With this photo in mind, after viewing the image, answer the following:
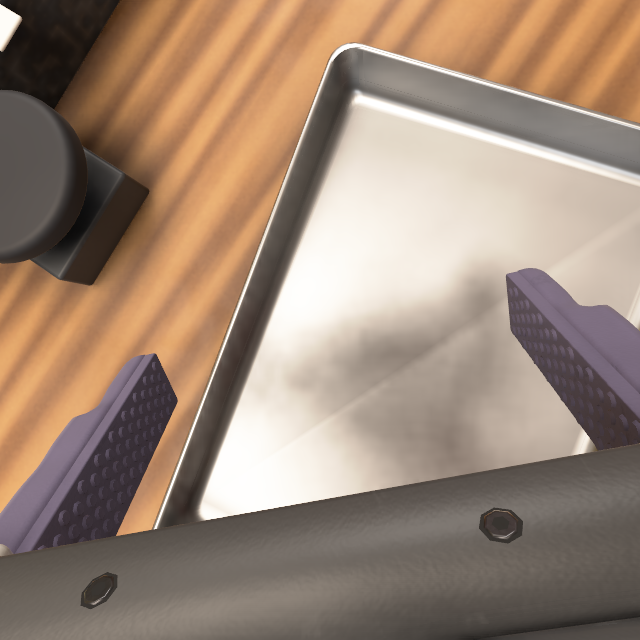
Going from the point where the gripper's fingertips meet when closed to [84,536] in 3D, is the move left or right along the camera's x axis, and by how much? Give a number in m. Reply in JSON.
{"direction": "left", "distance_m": 0.054}

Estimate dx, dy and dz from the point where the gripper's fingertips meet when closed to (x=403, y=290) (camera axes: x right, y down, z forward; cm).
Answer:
(3.4, -2.0, 6.1)

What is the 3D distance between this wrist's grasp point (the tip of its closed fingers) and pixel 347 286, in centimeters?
6.9

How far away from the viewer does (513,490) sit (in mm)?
59

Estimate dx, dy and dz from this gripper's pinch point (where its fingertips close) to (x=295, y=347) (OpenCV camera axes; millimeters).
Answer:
(-14, 6, 66)

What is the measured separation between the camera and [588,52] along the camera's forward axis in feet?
0.692

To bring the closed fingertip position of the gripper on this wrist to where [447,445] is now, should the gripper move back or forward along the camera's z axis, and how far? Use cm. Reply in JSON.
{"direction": "forward", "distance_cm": 5.5}

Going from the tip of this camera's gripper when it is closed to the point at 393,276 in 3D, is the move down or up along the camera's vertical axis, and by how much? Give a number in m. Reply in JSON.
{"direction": "up", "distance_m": 0.026}

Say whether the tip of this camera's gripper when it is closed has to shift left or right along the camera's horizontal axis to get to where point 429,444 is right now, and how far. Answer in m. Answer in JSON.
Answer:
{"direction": "right", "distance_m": 0.044}

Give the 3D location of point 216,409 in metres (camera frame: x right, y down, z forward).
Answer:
(-0.045, 0.039, 0.207)

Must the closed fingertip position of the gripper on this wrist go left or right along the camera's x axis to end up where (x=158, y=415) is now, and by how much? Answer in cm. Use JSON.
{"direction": "left", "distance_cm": 5.2}

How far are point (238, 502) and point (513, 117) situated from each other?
204mm

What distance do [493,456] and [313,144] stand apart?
0.153m

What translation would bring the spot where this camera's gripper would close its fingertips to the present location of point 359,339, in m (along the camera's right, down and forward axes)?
(0.014, 0.002, 0.063)

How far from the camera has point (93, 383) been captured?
23.4 centimetres

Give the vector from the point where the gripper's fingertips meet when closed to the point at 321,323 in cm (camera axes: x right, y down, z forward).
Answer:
(-0.3, -0.5, 6.5)

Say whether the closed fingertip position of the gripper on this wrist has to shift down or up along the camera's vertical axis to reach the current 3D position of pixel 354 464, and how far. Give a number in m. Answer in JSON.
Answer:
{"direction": "down", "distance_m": 0.057}

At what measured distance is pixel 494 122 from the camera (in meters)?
0.205

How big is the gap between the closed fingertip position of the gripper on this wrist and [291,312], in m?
0.070

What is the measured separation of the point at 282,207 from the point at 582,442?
158 mm
